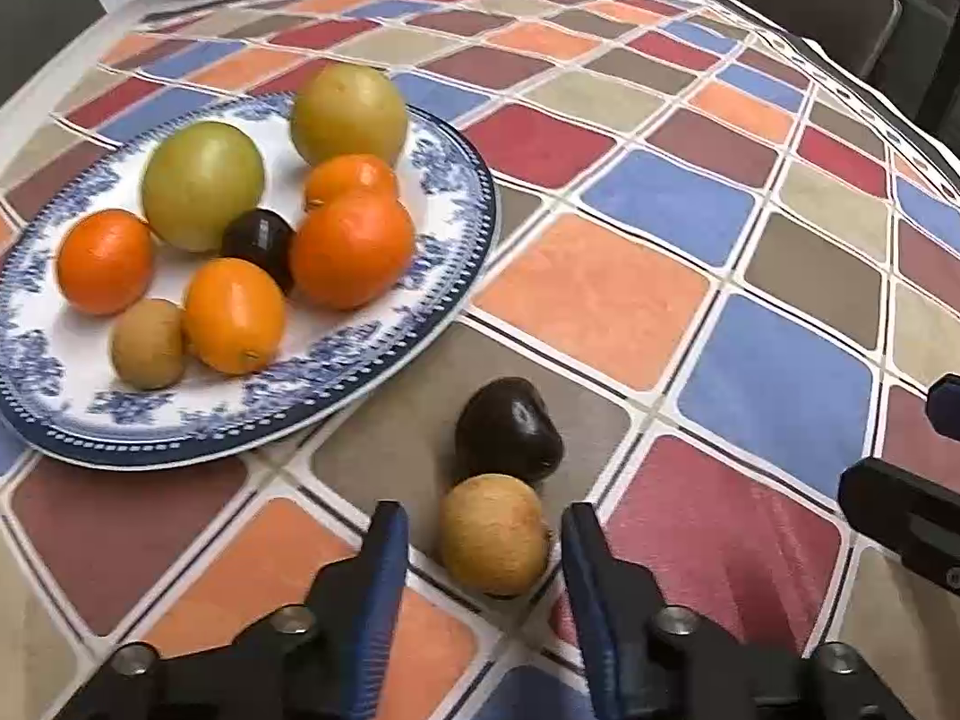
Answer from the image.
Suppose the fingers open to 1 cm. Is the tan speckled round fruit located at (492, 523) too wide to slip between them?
Yes.
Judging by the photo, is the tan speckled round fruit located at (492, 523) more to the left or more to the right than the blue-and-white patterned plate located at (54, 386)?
right
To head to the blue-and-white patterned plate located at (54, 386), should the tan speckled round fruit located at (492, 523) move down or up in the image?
up
